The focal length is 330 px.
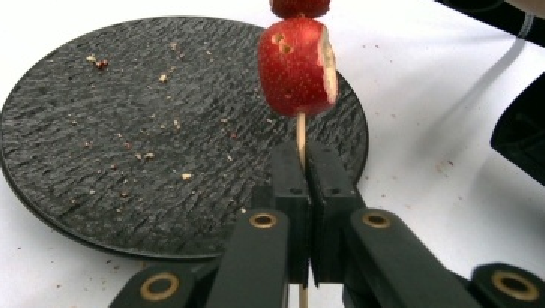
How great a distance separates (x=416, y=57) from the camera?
1.064 ft

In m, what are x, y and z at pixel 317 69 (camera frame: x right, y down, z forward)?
(0.012, -0.023, 0.088)

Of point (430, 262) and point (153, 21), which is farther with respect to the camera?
point (153, 21)

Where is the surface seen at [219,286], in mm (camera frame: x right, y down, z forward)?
(-9, 22, 54)

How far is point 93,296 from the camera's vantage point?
0.137 m

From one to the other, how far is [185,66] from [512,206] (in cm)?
24.0

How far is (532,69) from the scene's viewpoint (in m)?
0.343

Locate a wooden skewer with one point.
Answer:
(299, 131)

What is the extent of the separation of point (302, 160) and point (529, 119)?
0.154 metres

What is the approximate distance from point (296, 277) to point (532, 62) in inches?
16.14

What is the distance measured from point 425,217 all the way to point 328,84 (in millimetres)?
140

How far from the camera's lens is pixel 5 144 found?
0.504 ft

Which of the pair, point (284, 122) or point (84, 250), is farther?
point (284, 122)

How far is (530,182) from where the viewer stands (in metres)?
0.227

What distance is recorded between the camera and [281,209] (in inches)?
3.11

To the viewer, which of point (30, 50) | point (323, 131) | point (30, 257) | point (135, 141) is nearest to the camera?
point (30, 257)

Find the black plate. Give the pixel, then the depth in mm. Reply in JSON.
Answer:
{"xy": [99, 157], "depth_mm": 170}

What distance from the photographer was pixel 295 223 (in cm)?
7.9

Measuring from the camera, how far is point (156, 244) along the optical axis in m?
0.135
